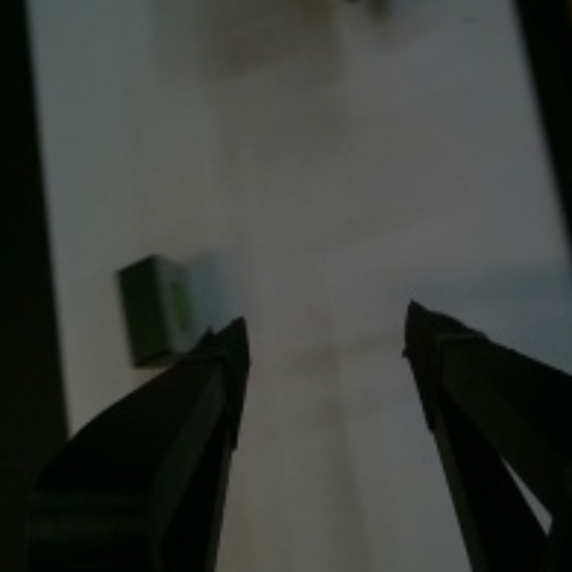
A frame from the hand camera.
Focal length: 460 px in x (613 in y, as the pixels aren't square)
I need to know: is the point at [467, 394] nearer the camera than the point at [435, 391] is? Yep
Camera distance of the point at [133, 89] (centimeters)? 26.6
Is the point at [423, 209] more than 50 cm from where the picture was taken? Nope
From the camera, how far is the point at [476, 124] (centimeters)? 23.4
